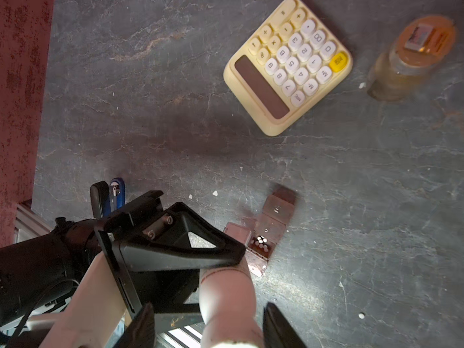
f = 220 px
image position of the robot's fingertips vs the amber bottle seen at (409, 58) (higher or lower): lower
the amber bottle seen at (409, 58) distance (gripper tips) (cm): 25
